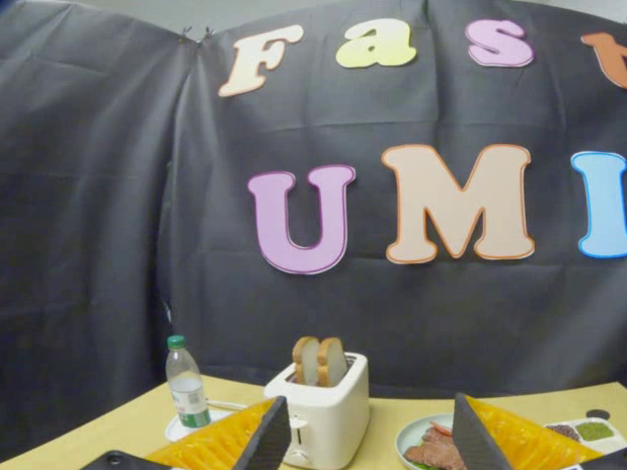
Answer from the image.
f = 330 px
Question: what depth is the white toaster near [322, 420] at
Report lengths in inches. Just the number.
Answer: 14.9

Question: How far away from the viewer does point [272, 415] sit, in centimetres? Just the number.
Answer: 11.6

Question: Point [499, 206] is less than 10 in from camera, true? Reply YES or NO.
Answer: NO

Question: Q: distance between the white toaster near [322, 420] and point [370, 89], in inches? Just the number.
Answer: 32.7

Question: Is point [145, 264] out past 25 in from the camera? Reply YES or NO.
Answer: YES

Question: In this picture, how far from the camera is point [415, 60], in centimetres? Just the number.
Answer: 74.0

